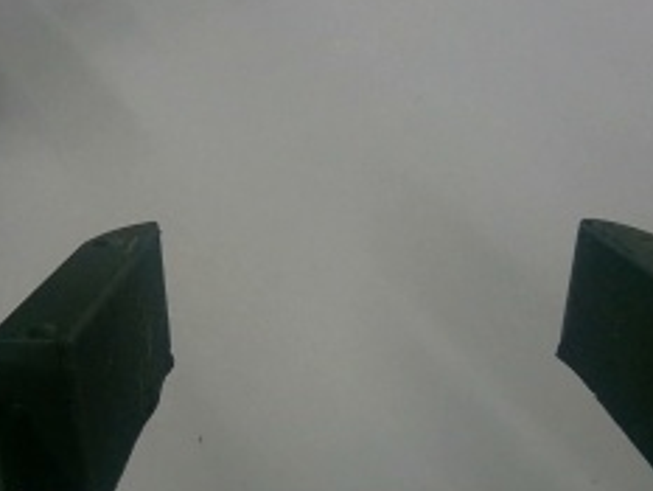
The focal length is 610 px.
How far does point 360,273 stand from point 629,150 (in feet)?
0.301

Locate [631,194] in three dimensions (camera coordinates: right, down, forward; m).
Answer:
(0.092, -0.015, 0.183)

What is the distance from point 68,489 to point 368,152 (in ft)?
0.538

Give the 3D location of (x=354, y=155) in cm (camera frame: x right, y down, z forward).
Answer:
(1.0, -3.2, 21.8)

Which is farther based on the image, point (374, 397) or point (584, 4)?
point (584, 4)

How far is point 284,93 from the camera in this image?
0.792 feet

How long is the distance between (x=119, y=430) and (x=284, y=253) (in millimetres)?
129

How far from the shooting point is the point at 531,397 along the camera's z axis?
0.537ft

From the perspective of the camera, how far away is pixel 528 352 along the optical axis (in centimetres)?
17.0

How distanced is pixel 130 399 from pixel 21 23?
11.69 inches

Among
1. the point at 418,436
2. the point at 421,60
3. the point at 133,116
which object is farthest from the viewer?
the point at 133,116

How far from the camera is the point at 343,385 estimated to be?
7.08 inches

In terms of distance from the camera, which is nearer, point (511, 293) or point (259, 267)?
point (511, 293)

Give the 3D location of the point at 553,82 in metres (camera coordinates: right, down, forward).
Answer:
(0.077, -0.055, 0.210)

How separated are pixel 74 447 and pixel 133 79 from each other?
9.02 inches

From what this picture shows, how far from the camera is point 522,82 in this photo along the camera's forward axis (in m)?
0.213

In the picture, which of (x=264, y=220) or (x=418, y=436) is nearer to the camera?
(x=418, y=436)

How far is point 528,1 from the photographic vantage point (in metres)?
0.229

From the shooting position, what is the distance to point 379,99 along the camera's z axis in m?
0.227

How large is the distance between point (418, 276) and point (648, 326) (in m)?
0.108

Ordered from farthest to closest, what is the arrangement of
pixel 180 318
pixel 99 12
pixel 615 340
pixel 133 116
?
pixel 99 12
pixel 133 116
pixel 180 318
pixel 615 340

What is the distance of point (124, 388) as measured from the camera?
0.271 feet

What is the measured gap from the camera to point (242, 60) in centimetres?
25.7
